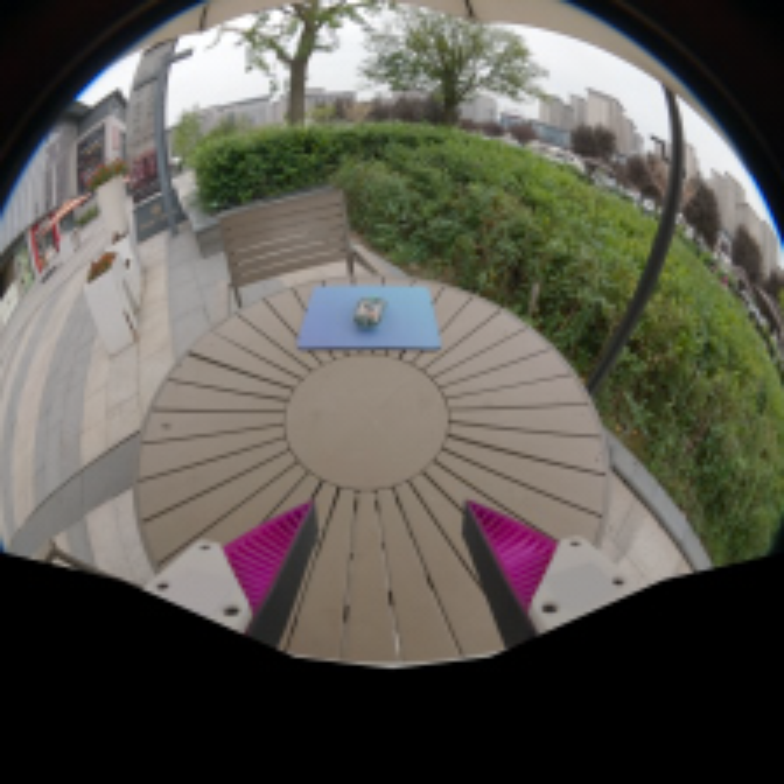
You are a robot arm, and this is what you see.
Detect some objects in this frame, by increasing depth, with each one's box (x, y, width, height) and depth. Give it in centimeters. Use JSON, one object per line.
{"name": "small glass jar", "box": [354, 298, 31, 31], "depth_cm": 57.3}
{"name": "blue rectangular board", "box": [298, 287, 143, 63], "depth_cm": 59.7}
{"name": "brown slatted chair", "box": [217, 186, 157, 122], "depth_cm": 97.7}

